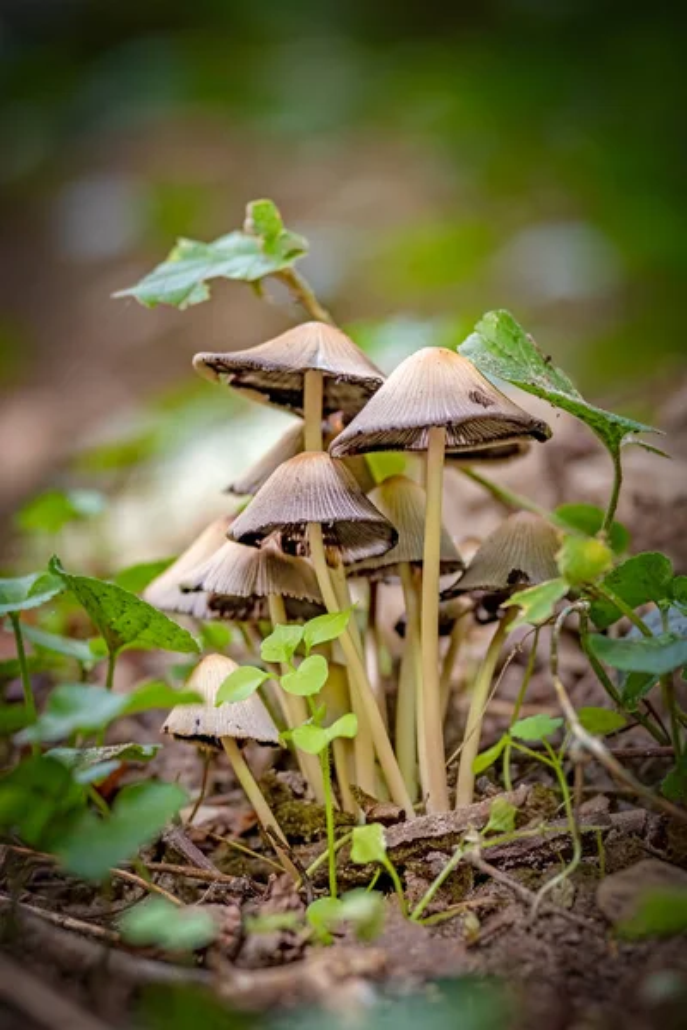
camera depth of the tall mushroom located at <437, 430> = 28.7 cm.
the mushroom stem located at <431, 625> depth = 28.8 cm.
point <421, 847> distance from viewpoint = 27.9 cm.
